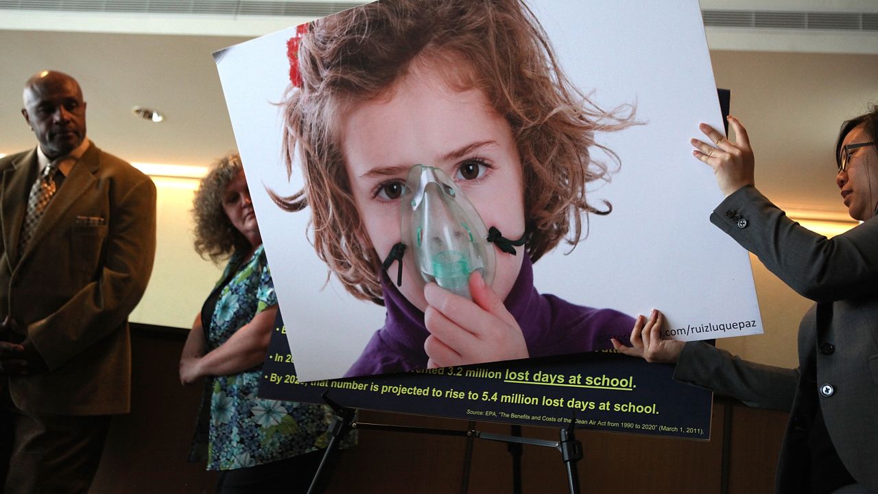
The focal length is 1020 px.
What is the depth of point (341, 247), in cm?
249.8
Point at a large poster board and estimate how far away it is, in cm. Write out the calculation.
Pixel: (516, 393)
Edge pixels: (263, 379), (708, 403)
Apparent size = √((708 − 263)² + (403 − 379)²) = 446 px
Real size ≈ 101.9 cm
Distance from the camera = focal length × real size / apparent size = 1020 × 101.9 / 446 = 233.0 cm
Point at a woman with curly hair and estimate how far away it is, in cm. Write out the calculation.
Pixel: (241, 353)
Edge pixels: (219, 160), (264, 490)
Apparent size = √((264 − 219)² + (490 − 160)²) = 333 px
Real size ≈ 91.6 cm
Distance from the camera = focal length × real size / apparent size = 1020 × 91.6 / 333 = 280.6 cm
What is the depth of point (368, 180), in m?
2.405
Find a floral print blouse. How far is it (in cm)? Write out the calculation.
Pixel: (237, 392)
Edge pixels: (235, 253), (260, 464)
Apparent size = √((260 − 235)² + (464 − 253)²) = 212 px
Real size ≈ 56.8 cm
Distance from the camera = focal length × real size / apparent size = 1020 × 56.8 / 212 = 273.3 cm
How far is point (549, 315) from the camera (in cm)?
228.3
